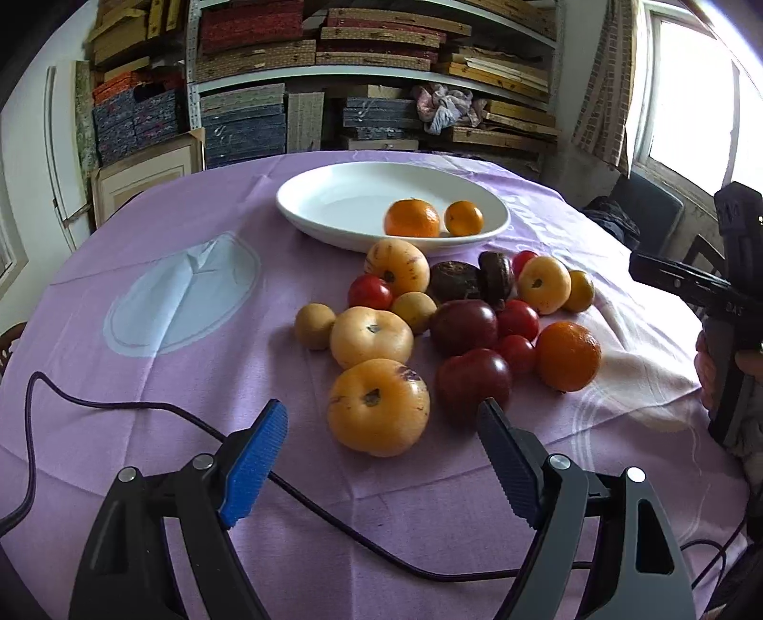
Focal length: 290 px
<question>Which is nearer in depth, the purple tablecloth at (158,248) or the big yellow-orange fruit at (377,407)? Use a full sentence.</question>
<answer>Between the purple tablecloth at (158,248) and the big yellow-orange fruit at (377,407), the lens is nearest to the big yellow-orange fruit.</answer>
